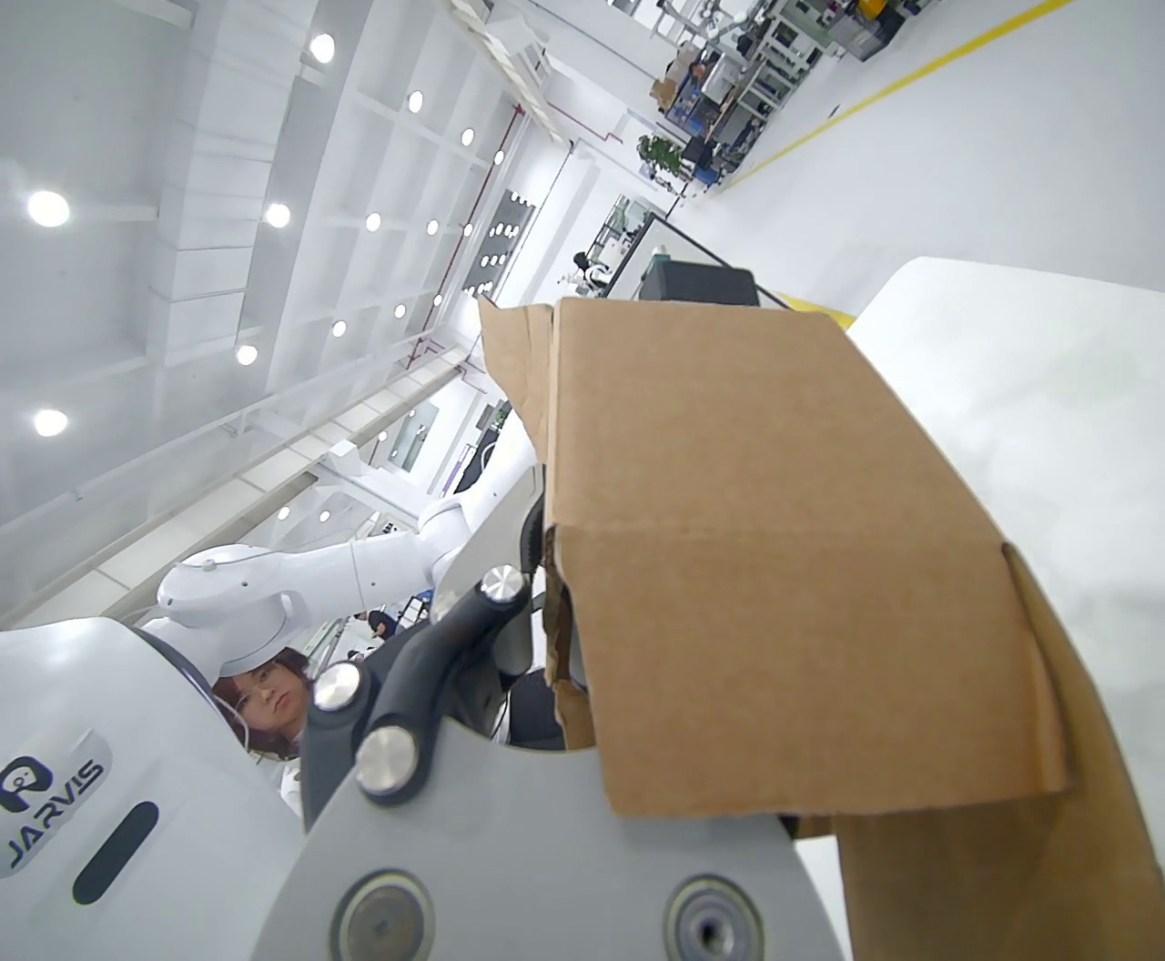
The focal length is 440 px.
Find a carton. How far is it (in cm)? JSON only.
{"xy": [806, 625], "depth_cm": 6.2}
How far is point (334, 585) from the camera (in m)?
0.515
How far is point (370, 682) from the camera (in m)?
0.071
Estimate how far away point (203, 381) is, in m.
4.091
